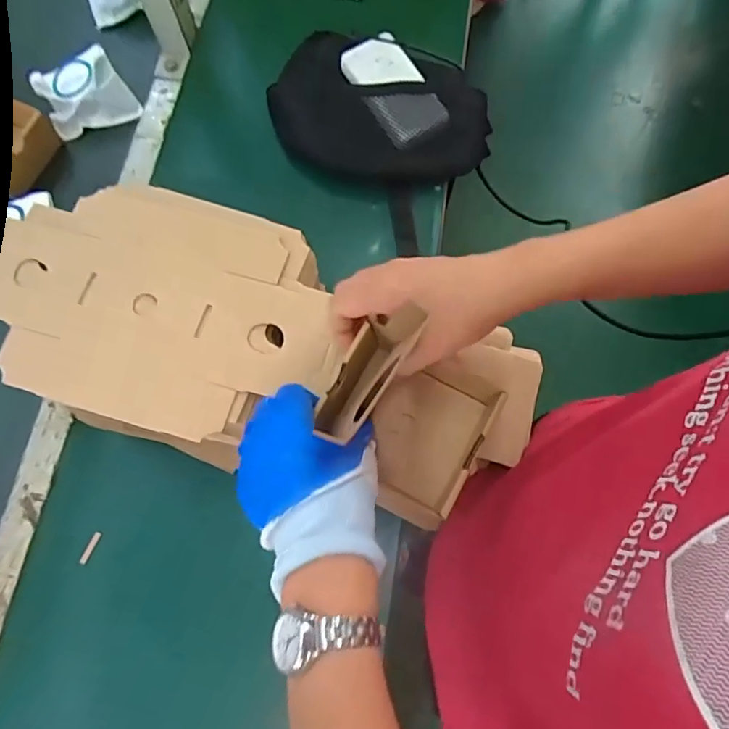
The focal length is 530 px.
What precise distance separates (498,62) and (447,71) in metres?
1.067

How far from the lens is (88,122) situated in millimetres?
673

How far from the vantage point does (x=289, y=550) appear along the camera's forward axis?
0.290 m

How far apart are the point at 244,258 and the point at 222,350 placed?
3.36 inches

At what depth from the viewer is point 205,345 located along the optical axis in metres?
0.431

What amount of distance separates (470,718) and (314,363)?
27.1 cm

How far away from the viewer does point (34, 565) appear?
19.95 inches

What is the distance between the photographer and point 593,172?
163.8 centimetres

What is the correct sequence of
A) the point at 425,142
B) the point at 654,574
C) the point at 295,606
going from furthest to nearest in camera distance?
the point at 425,142 → the point at 295,606 → the point at 654,574

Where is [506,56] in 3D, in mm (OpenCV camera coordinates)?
(414, -900, 1545)

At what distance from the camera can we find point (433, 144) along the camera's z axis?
616 mm

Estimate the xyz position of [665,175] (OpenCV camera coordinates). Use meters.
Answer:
(0.921, -0.578, 1.619)

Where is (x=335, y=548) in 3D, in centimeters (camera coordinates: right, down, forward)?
(-1.5, 9.8, 28.2)

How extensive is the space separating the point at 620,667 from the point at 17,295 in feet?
1.638

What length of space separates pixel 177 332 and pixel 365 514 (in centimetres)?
23.3

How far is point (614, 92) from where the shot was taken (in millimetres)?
1548

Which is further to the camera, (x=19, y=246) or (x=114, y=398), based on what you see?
(x=19, y=246)

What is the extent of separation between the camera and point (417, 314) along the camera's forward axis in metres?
0.339

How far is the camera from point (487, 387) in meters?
0.407

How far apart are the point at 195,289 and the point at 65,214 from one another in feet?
0.487

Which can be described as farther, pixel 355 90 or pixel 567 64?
pixel 567 64

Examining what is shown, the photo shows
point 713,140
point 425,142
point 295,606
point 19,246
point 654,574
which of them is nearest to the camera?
point 654,574
